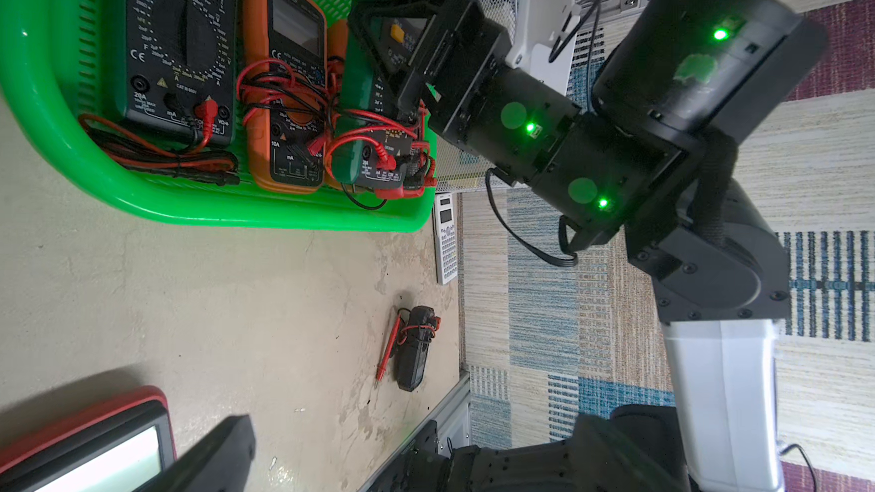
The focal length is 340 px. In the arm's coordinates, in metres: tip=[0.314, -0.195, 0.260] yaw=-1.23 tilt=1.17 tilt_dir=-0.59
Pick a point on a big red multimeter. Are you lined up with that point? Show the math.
Big red multimeter: at (285, 22)
Where the gripper would land, going straight down: (72, 351)
Error right in the picture ≈ 0.097 m
Error up in the picture ≈ 0.249 m
Picture right, in the arm's axes = (cos(yaw), sin(yaw)) = (cos(-1.23), sin(-1.23)) = (0.334, -0.942)
Picture up, in the arm's axes = (-sin(yaw), cos(yaw)) = (0.942, 0.334)
Move = error right × picture right + error up × picture up = 0.097 × (0.334, -0.942) + 0.249 × (0.942, 0.334) = (0.267, -0.008) m
Goal = tip + move = (0.314, -0.195) + (0.267, -0.008) = (0.581, -0.203) m
Length of the move = √(0.267² + (-0.008)²) = 0.267 m
Lined up (within 0.02 m)? 0.267 ≥ 0.02, so no
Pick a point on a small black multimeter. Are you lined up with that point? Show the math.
Small black multimeter: at (171, 66)
Where the gripper would land, going straight down: (72, 351)
Error right in the picture ≈ 0.022 m
Error up in the picture ≈ 0.175 m
Picture right, in the arm's axes = (cos(yaw), sin(yaw)) = (cos(-1.23), sin(-1.23)) = (0.334, -0.942)
Picture up, in the arm's axes = (-sin(yaw), cos(yaw)) = (0.942, 0.334)
Move = error right × picture right + error up × picture up = 0.022 × (0.334, -0.942) + 0.175 × (0.942, 0.334) = (0.172, 0.038) m
Goal = tip + move = (0.314, -0.195) + (0.172, 0.038) = (0.486, -0.157) m
Length of the move = √(0.172² + 0.038²) = 0.176 m
Lined up (within 0.02 m)? 0.176 ≥ 0.02, so no
